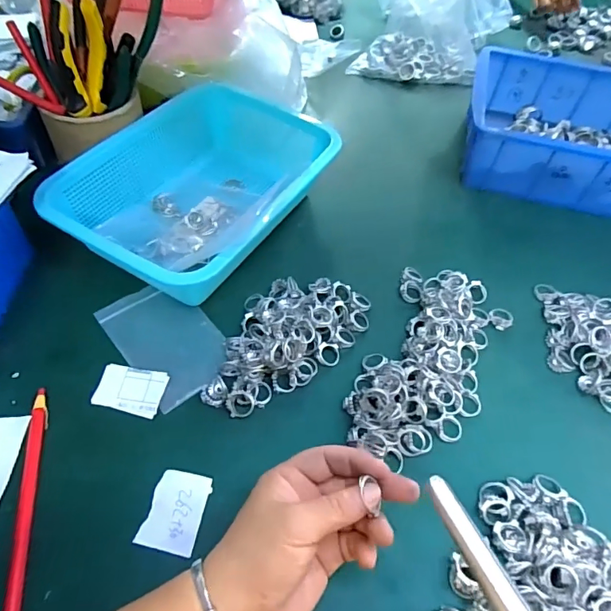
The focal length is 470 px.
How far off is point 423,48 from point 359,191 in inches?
13.44

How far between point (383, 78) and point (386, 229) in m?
0.324

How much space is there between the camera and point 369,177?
0.571 m

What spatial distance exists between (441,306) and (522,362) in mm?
90

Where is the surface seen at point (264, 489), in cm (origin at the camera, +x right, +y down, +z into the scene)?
(-2.5, 11.2, 28.3)

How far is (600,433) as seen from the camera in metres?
0.392

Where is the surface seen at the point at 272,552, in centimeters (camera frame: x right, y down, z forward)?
(-1.7, 13.0, 24.6)

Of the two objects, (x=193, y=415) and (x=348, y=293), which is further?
(x=348, y=293)

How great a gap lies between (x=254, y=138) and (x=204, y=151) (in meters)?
0.061

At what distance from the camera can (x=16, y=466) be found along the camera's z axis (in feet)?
1.126

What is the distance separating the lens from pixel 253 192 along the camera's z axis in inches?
20.93

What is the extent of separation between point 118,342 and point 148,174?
0.197m

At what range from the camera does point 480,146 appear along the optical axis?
52.9cm

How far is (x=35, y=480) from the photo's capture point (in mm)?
338

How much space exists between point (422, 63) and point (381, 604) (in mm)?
708

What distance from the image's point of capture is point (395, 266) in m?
0.495

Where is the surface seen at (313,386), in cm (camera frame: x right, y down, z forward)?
(0.7, 7.0, 40.4)

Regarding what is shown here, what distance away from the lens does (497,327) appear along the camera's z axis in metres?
0.446

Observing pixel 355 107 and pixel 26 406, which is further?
pixel 355 107

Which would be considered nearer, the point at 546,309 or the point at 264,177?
the point at 546,309

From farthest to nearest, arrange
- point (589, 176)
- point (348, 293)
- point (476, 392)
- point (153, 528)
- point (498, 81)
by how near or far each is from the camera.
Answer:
point (498, 81) → point (589, 176) → point (348, 293) → point (476, 392) → point (153, 528)

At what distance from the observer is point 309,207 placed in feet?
1.773

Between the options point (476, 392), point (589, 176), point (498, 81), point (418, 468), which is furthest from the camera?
point (498, 81)
